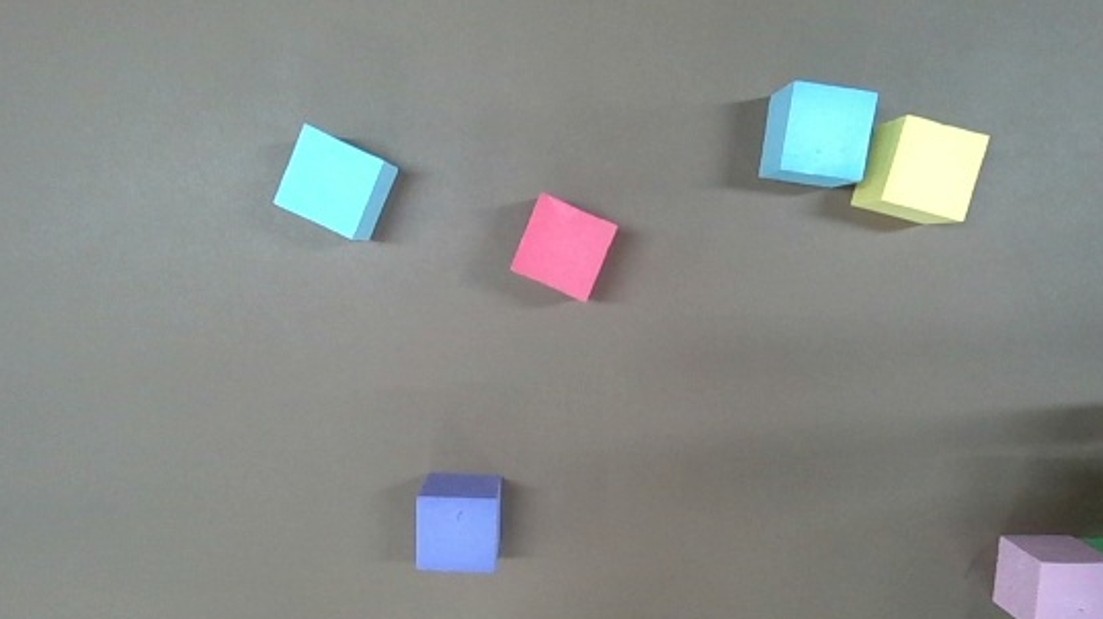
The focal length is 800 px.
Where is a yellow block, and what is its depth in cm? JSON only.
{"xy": [925, 162], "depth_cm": 55.3}
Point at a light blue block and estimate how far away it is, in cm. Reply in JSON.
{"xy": [337, 183], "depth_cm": 55.0}
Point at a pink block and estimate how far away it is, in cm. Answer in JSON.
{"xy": [564, 242], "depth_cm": 55.9}
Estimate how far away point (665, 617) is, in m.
0.678
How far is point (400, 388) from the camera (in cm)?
63.8
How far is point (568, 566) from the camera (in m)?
0.668
